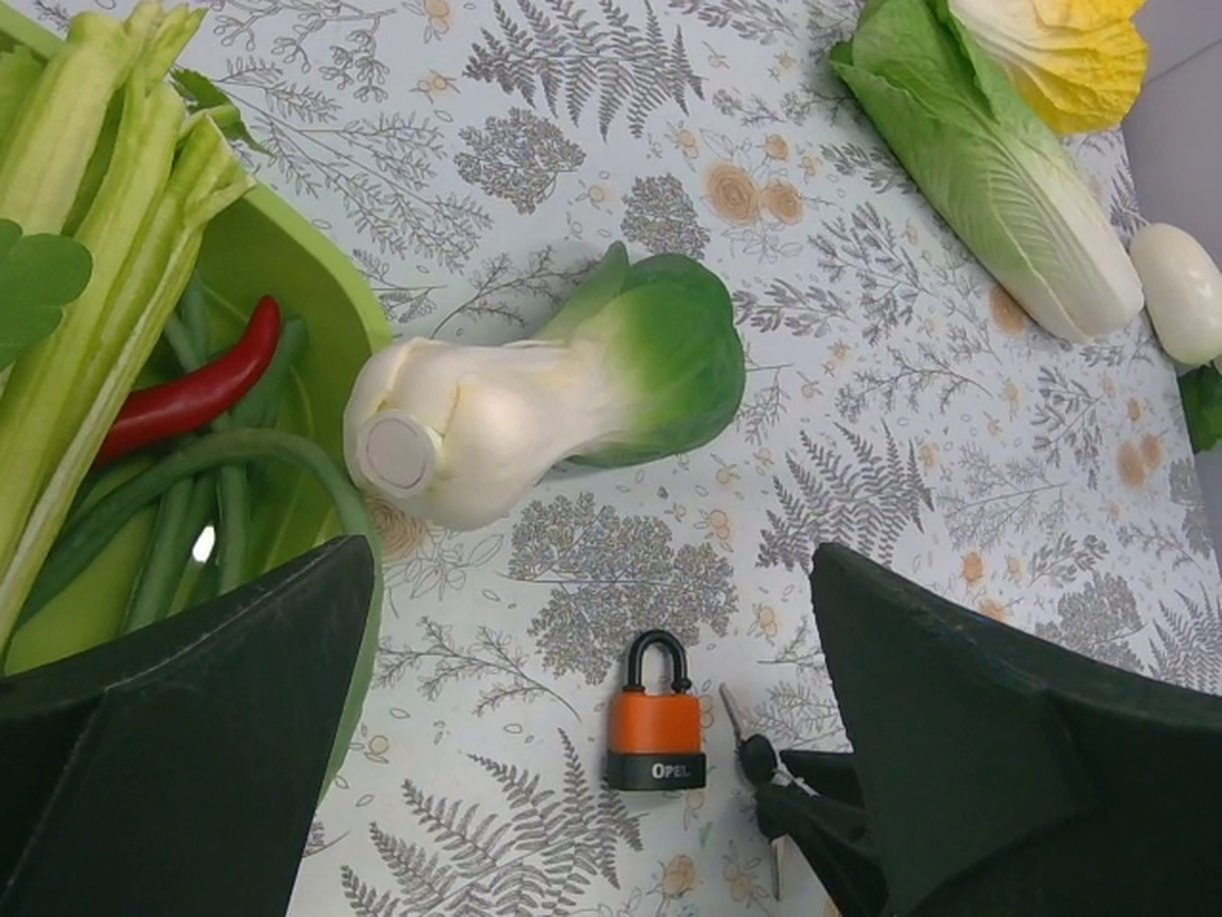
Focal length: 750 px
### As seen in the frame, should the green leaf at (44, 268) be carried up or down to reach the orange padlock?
Down.

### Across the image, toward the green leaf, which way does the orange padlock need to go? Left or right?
Left.

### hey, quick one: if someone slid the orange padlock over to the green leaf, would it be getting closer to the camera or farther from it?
Closer.

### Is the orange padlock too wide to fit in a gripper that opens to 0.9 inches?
Yes.

